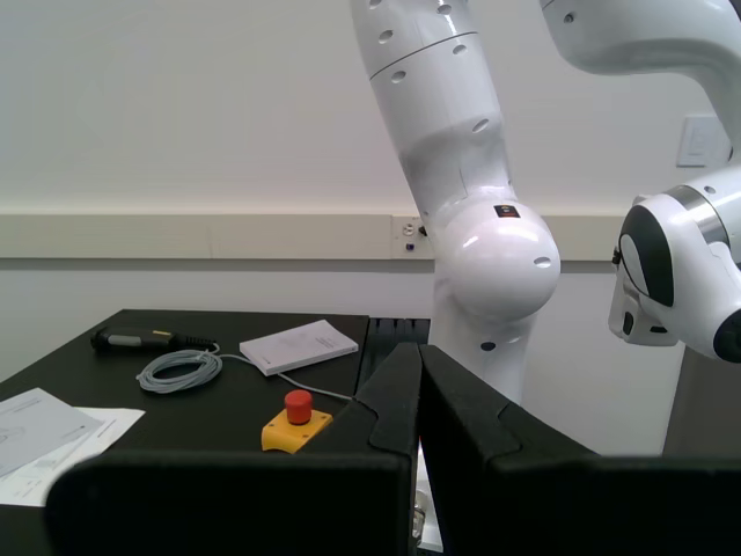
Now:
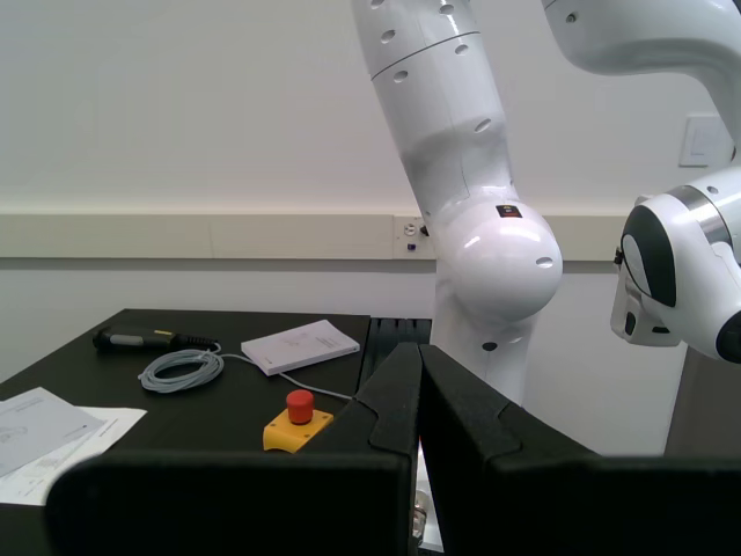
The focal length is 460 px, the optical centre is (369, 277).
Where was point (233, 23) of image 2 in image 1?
out of view
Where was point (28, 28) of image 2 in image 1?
out of view
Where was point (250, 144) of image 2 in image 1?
out of view
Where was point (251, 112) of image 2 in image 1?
out of view
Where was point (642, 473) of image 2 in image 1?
on the gripper
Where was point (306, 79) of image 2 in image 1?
out of view
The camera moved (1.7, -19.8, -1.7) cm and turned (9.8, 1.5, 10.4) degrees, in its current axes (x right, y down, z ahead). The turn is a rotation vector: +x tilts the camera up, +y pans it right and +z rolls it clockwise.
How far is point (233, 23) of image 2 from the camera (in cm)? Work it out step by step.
Same point in image 1: out of view, so can't triangulate
Depth ≈ 76.2 cm
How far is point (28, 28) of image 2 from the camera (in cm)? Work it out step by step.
Same point in image 1: out of view, so can't triangulate
Depth ≈ 76.1 cm
